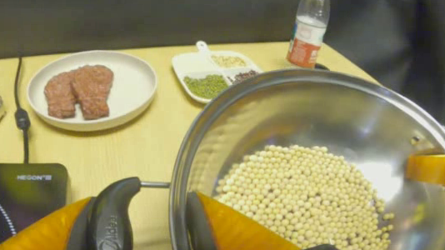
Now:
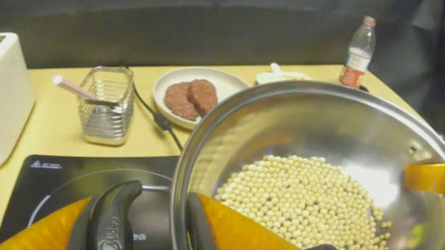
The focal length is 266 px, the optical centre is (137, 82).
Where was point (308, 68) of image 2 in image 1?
[250, 47]
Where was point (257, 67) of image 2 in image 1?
[180, 48]
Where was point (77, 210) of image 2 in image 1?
on the gripper
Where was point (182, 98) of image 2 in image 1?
[63, 89]
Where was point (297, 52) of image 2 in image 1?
[235, 28]
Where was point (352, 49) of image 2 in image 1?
[301, 17]
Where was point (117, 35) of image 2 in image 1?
[7, 22]
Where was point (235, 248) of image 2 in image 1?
on the gripper
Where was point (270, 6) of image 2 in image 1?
out of view
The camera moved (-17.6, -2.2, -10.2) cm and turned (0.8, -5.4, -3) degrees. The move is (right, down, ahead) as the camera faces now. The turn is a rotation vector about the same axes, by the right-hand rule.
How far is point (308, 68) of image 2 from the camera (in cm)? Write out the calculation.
Match in image 1: (250, 47)
Lens distortion: too large to triangulate
Depth by eye ≈ 68.4 cm
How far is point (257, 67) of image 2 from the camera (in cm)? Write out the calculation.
Match in image 1: (180, 48)
Lens distortion: too large to triangulate
Depth by eye ≈ 69.4 cm
